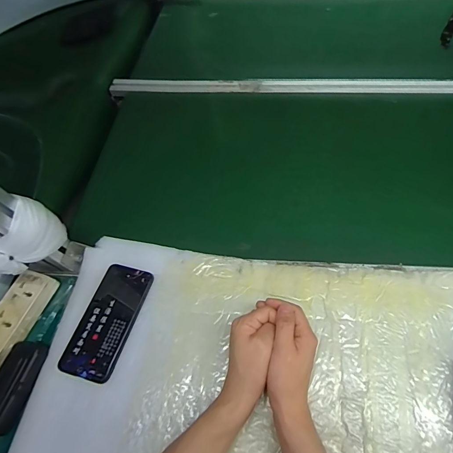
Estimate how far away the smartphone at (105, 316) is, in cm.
49.8
